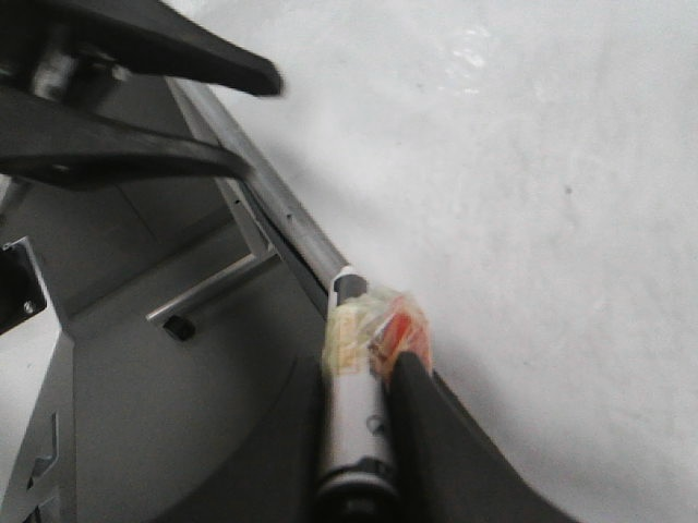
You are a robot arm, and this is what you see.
Q: Which of the marker barrel @ (350, 426) and point (681, 65) is the camera farther from?
(A) the marker barrel @ (350, 426)
(B) point (681, 65)
A: (B)
Q: Range to point (260, 189)?
(A) 13.4 inches
(B) 22.3 inches
(C) 8.1 inches
A: (A)
Q: Which is farther from the spot the photo was taken from, point (75, 180) or point (297, 375)?
(A) point (297, 375)
(B) point (75, 180)
A: (B)
Q: Please tell me whether point (586, 82) or point (503, 472) is farther from the camera.
(A) point (586, 82)
(B) point (503, 472)
A: (A)
Q: distance camera point (206, 106)
(A) 15.4 inches
(B) 22.8 inches
A: (A)
Q: From the marker barrel @ (350, 426), how far is point (260, 189)?
(A) 6.3 inches
(B) 10.6 inches
A: (B)
Q: For the log: distance between point (586, 82) and point (681, 65)?
(A) 0.6 inches
(B) 1.2 inches
A: (B)
